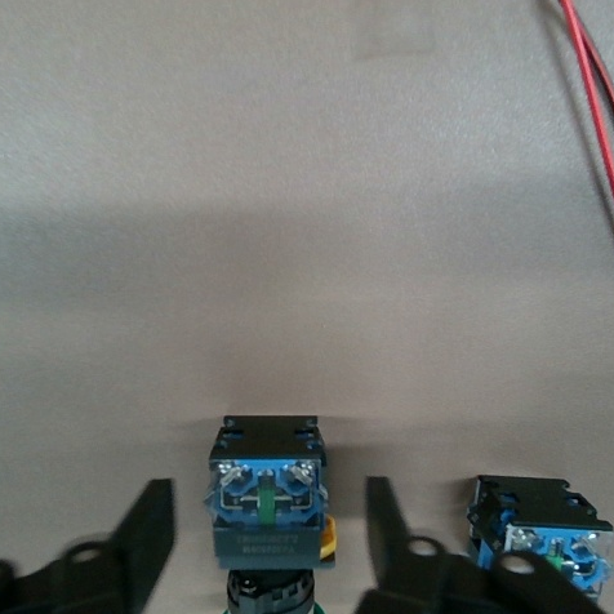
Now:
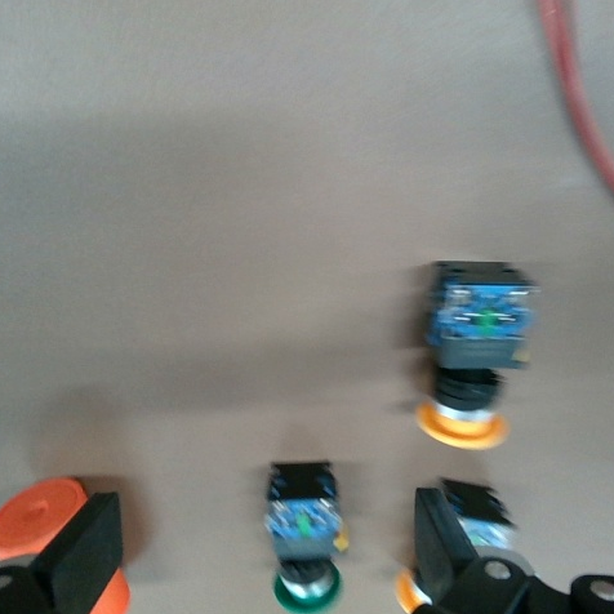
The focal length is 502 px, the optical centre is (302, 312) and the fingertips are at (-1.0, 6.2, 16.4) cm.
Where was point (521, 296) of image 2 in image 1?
[594, 541]
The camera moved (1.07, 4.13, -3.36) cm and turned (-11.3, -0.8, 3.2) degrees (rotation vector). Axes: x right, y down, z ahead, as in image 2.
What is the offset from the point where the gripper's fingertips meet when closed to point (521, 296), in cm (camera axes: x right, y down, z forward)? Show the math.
Match in image 1: (594, 541)
Lens distortion: small
With the camera's turn undone = (594, 541) rotated by (11.3, 0.8, -3.2) degrees = (594, 416)
Disparity in y = 416 - 296 = 120 px
Pixels from centre = 416 - 312 = 104 px
Depth = (focal length * move down - pixels from centre * move ahead) / disparity = (502 * 4.13 - 104 * (-3.36)) / 120 = (2073.26 - (-349.44)) / 120 = 2422.7 / 120 = 20.2 cm
Right of the camera = (x - centre x) * depth / focal length = (521 - 302) * 20.2 / 502 = 8.8 cm
Down from the camera = (y - centre y) * depth / focal length = (296 - 312) * 20.2 / 502 = -0.6 cm
Offset = (right, down, depth) - fingertips = (8.8, -0.6, 20.2) - (-1.0, 6.2, 16.4) = (9.8, -6.8, 3.8) cm
Between the fingers? no
